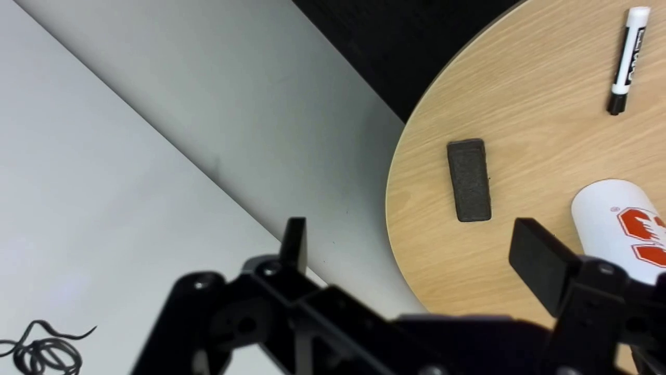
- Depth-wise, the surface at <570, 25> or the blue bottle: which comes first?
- The camera can't see the blue bottle from here.
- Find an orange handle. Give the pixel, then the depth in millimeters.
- I don't see the orange handle anywhere in the frame.
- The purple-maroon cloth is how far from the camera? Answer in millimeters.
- I don't see any purple-maroon cloth in this image.
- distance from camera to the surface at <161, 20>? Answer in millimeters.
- The camera is 717 millimetres from the surface at <161, 20>.
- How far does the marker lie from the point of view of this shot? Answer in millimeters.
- Its depth is about 428 millimetres.
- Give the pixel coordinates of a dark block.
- <469, 179>
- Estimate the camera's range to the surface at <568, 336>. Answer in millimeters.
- It's roughly 80 millimetres from the lens.
